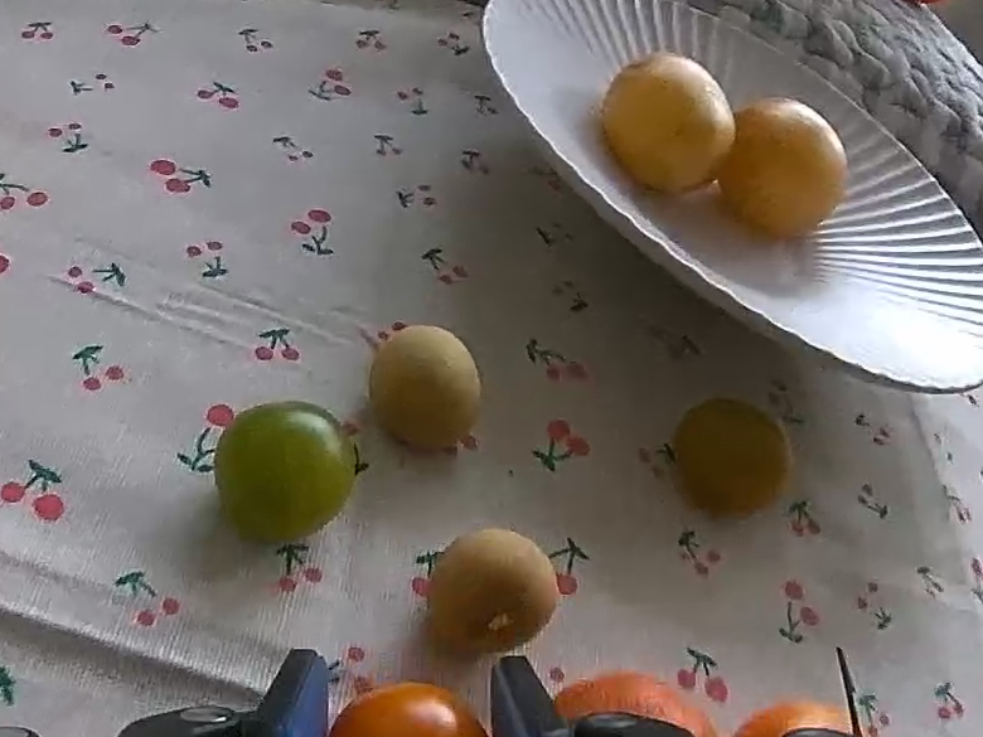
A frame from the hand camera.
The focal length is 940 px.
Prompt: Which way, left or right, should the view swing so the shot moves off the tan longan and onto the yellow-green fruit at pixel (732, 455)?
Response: Right

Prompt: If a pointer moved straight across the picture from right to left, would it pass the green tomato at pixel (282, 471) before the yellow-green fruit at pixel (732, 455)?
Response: No

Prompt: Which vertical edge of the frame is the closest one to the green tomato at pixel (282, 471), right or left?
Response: Left

